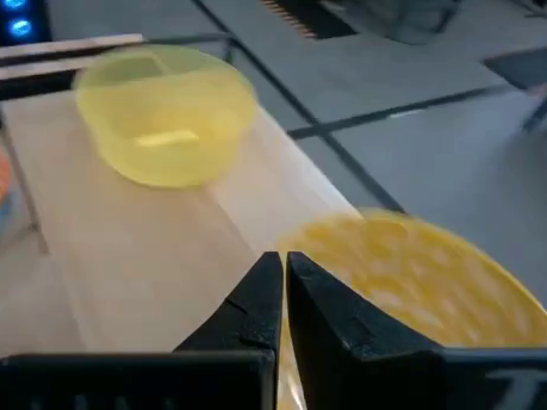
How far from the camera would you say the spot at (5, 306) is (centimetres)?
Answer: 32.0 cm.
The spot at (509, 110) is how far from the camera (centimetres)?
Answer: 240.4 cm.
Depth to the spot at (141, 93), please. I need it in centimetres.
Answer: 27.8 cm.
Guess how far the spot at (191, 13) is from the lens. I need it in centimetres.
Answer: 249.4 cm.
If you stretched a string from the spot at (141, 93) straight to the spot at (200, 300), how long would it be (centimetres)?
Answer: 16.1 cm.
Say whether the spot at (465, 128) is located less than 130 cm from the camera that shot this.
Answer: Nope.
